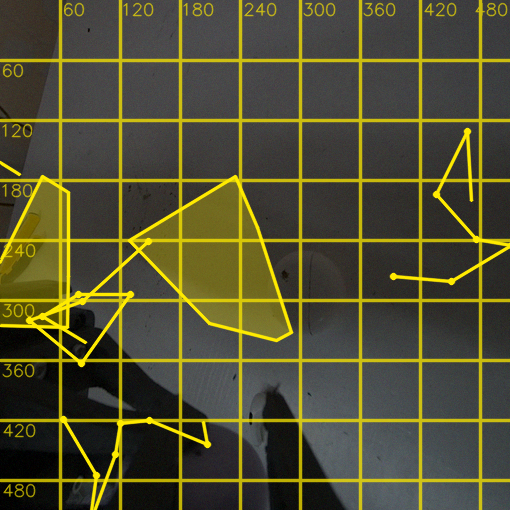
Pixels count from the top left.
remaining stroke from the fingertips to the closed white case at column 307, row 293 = 9.5cm
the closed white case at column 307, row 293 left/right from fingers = right 5.2cm
